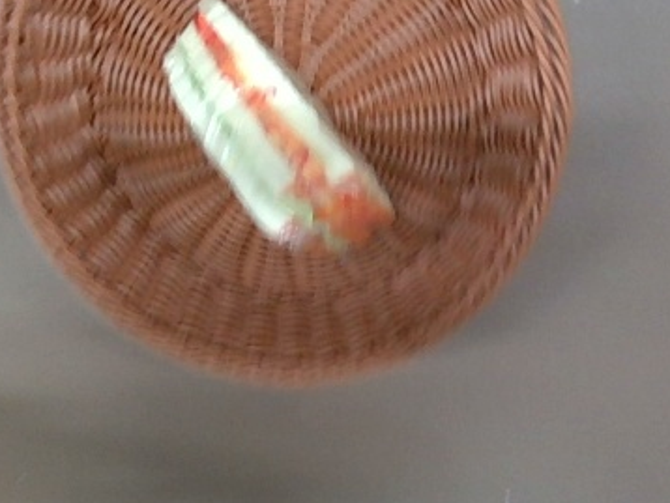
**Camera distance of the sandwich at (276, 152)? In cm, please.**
32.2

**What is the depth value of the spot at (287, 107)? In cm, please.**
33.3

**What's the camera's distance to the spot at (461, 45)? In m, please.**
0.399

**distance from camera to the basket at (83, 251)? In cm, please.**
41.2

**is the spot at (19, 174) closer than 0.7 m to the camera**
yes

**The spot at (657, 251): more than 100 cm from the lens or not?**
no

